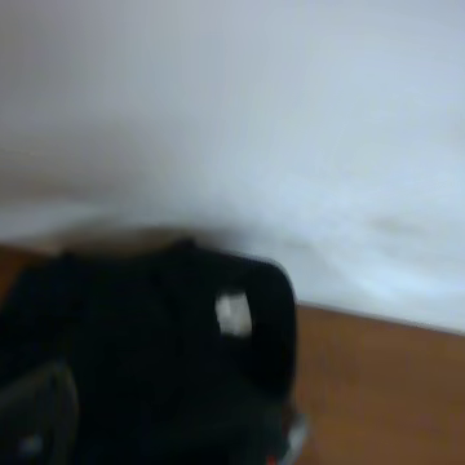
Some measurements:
the black fabric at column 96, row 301 distance along gripper axis	9 in.
the black fabric lateral side vs the fingertips	Left.
